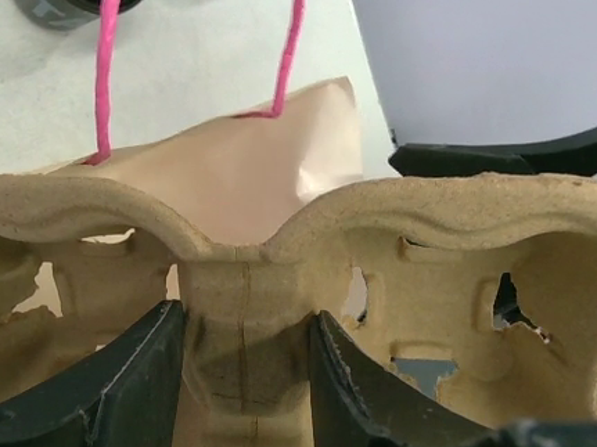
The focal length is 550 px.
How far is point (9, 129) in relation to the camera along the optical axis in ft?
1.360

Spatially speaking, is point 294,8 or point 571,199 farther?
point 294,8

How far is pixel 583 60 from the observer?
2.094 feet

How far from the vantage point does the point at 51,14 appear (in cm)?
40.4

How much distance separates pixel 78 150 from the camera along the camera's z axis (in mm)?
454

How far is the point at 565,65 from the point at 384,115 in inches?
9.89

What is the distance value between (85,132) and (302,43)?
0.305 metres

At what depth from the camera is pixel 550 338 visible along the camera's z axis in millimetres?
162

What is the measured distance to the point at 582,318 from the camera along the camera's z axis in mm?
150

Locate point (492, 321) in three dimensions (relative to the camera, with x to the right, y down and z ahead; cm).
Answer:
(6.3, 3.2, 18.1)

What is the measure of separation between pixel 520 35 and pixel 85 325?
2.110 feet

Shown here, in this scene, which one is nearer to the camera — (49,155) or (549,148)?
(549,148)

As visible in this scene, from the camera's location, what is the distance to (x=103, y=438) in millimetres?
71

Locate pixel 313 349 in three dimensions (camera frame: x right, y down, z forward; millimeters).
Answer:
(3, 28, 119)

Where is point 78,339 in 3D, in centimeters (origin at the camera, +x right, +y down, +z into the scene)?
(-7.9, 4.2, 18.8)

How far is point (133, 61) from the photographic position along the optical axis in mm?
496

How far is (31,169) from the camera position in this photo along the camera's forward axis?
0.424 meters

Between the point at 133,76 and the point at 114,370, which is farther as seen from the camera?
the point at 133,76

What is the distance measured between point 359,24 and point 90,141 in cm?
47.3

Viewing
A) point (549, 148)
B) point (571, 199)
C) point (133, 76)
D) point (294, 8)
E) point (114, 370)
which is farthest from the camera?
point (294, 8)

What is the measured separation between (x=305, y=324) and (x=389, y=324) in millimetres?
44

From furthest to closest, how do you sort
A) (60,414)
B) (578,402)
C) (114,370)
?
(578,402) → (114,370) → (60,414)

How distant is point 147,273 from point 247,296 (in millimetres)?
47
